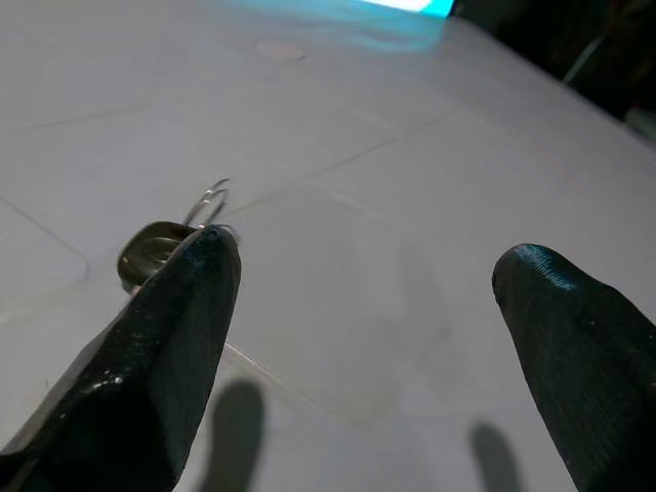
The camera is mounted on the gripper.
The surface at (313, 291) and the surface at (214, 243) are 0.085 meters apart.
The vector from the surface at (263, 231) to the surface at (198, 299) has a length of 0.118 meters.
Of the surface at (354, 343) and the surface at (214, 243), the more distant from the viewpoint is the surface at (354, 343).
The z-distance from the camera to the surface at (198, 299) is 0.074 meters.
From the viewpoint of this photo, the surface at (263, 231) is 0.190 meters away.
